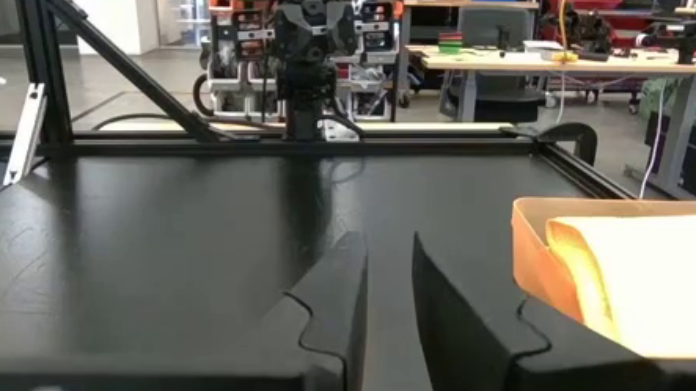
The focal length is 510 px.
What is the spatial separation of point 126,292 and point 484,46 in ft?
8.470

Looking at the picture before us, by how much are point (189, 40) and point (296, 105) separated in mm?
4795

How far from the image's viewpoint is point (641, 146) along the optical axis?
3253mm

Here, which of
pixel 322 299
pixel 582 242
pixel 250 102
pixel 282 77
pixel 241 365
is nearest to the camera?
pixel 241 365

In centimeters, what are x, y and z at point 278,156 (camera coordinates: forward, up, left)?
(74.4, 5.8, 10.2)

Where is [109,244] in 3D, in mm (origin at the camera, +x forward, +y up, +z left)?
(487, -47, 230)

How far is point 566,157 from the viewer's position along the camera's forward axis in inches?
27.82

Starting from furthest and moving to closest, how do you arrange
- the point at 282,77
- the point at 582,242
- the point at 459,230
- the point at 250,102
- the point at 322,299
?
the point at 250,102
the point at 282,77
the point at 459,230
the point at 582,242
the point at 322,299

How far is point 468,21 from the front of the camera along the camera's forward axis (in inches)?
107.47

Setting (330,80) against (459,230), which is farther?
(330,80)

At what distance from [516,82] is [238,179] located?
2531 mm

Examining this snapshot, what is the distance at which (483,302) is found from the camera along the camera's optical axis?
0.240 feet

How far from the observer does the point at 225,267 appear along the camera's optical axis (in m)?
0.454

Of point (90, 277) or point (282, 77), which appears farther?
point (282, 77)

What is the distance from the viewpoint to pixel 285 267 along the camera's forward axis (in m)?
0.456

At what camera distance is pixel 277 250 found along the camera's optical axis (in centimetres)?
48.6

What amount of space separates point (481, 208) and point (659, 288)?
0.964 feet

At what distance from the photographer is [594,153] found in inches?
29.91

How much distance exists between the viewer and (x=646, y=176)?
268.2 centimetres

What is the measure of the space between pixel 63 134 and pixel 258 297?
0.486 meters

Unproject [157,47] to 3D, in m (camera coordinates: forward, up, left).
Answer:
(5.003, 1.489, 1.922)

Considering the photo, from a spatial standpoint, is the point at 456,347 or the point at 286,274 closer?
the point at 456,347

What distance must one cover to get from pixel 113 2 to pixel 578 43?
421.2cm
